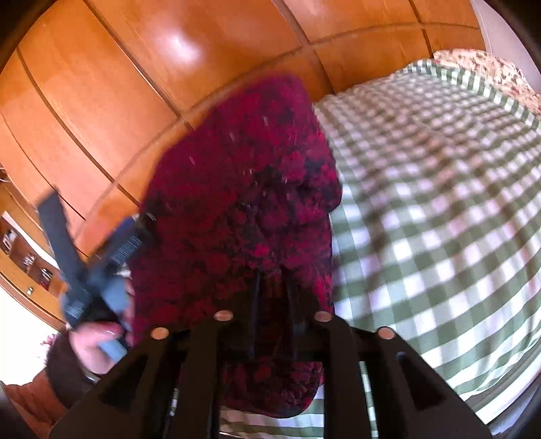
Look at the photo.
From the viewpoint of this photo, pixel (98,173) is fifty-nine centimetres away.
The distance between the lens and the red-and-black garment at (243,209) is thirteen centimetres.
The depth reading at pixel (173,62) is forty centimetres.
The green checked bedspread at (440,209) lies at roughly fifteen centimetres from the camera.
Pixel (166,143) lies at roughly fifty-eight centimetres from the camera.
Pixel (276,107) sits fourteen centimetres from the camera.
